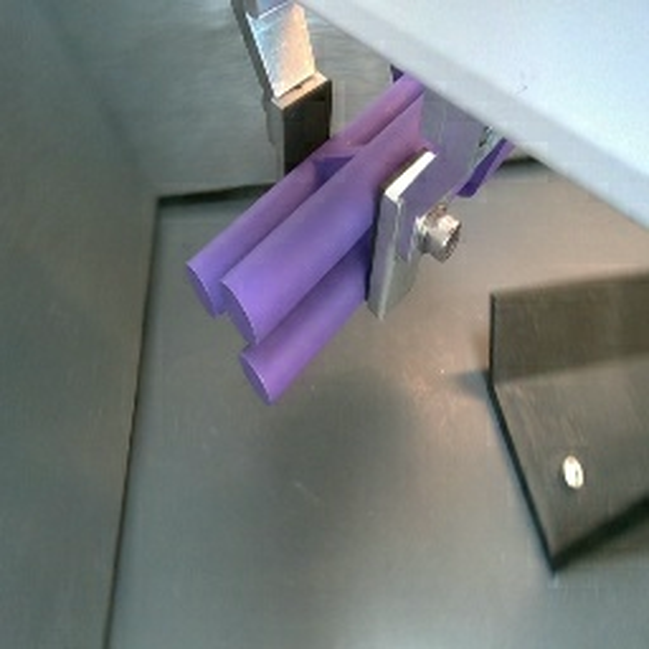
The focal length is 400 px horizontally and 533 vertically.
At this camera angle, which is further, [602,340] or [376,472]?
[602,340]

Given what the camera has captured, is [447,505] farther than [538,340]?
No

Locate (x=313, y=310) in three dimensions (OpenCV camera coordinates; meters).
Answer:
(-0.001, -0.004, 0.123)

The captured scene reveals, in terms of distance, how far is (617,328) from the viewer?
23.3 centimetres

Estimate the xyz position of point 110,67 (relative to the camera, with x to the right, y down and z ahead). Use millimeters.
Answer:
(-147, -139, 280)

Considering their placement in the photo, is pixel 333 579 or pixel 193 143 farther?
pixel 193 143

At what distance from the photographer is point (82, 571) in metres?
0.172

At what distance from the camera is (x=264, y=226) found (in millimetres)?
117

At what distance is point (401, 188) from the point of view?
104 millimetres

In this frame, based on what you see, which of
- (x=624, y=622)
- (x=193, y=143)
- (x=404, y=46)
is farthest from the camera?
(x=193, y=143)

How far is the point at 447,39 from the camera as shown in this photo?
66 mm

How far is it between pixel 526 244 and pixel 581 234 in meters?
0.046

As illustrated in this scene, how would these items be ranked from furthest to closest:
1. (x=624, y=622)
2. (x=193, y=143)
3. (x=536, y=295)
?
(x=193, y=143)
(x=536, y=295)
(x=624, y=622)

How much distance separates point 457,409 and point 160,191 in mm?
236

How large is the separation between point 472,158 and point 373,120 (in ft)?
0.168

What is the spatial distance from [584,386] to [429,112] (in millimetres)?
195

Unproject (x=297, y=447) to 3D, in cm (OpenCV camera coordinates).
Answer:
(-1.0, 5.0, 21.9)

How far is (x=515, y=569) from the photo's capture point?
0.630 feet

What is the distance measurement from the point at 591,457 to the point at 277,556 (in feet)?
0.559

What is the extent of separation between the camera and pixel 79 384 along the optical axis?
0.199 m

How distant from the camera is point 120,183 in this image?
0.269m

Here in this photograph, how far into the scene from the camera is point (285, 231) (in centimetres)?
10.5

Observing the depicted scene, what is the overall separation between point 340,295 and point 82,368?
15.2 centimetres
